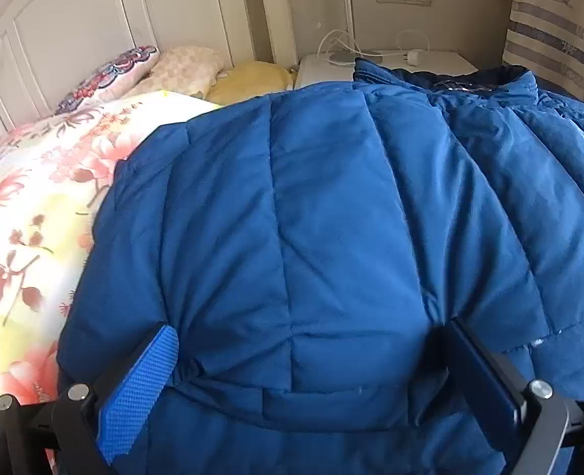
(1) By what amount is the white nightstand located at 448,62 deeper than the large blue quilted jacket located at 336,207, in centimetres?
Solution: 58.9 cm.
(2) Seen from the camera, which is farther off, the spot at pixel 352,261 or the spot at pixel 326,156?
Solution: The spot at pixel 326,156.
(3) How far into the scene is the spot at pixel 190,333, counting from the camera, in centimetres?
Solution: 10.0 cm.
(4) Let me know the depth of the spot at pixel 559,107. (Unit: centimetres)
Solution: 19.8 cm.
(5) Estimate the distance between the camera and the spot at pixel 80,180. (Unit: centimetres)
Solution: 21.7 cm.
